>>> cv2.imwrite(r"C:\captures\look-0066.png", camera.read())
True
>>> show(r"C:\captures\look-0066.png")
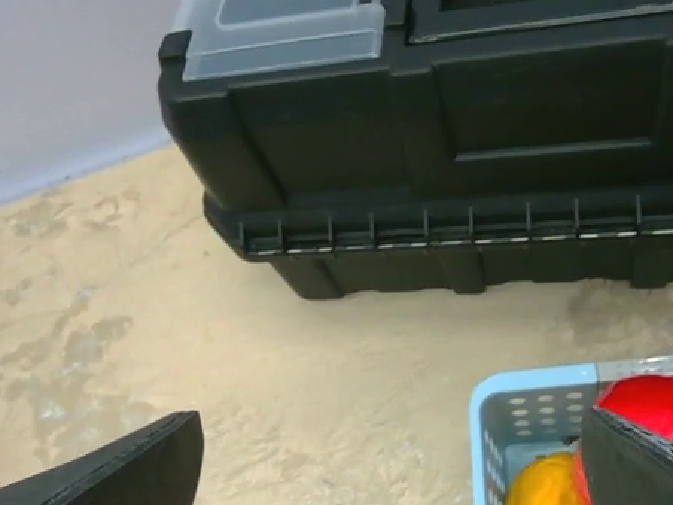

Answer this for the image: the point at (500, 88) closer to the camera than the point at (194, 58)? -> Yes
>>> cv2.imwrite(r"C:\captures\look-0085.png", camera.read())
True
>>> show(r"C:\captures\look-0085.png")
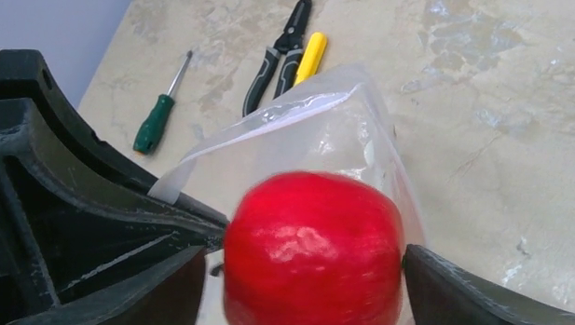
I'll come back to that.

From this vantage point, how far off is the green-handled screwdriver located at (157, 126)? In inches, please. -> 21.4
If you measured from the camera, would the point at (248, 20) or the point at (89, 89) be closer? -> point at (248, 20)
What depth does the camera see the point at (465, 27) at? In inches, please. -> 15.0
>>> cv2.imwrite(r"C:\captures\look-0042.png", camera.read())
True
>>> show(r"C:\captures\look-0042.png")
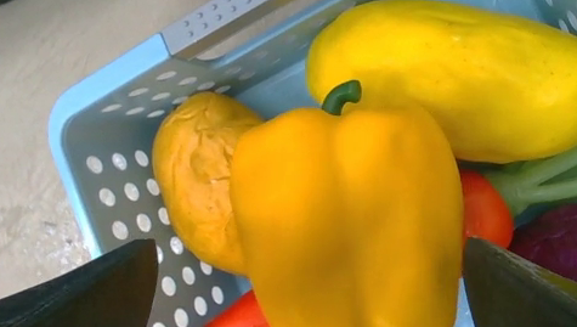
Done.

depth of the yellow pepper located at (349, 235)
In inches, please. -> 6.0
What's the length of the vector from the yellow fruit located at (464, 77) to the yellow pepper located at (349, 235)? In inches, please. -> 2.9
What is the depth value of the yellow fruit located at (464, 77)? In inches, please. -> 7.2
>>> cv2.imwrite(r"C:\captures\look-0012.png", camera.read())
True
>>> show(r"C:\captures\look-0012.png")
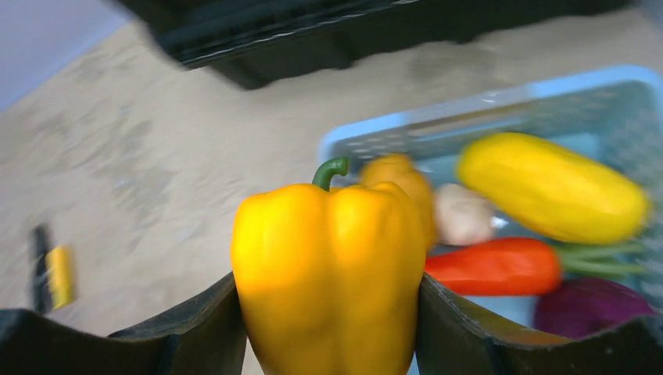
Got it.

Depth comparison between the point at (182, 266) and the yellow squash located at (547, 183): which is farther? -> point at (182, 266)
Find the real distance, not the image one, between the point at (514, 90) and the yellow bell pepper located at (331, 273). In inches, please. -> 7.2
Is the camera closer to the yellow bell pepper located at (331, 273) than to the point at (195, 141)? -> Yes
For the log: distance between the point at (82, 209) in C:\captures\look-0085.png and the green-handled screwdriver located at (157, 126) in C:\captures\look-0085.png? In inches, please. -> 16.6
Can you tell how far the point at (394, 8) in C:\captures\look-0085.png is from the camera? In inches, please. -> 16.9
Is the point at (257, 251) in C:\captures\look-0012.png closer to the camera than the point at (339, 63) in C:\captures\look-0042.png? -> Yes
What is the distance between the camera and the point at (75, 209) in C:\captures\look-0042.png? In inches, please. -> 8.5
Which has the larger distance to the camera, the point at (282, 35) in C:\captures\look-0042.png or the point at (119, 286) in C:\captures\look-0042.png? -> point at (282, 35) in C:\captures\look-0042.png
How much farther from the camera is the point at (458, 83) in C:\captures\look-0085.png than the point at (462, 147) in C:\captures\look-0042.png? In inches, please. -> 6.9
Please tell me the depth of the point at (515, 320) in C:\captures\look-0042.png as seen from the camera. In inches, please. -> 4.2
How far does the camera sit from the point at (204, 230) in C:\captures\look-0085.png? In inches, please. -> 7.6
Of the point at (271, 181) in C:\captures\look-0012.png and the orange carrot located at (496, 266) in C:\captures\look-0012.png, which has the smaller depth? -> orange carrot located at (496, 266) in C:\captures\look-0012.png
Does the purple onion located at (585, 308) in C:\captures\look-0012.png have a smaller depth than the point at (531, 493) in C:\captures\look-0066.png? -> Yes
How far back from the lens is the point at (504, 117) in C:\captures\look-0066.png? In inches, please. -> 11.7
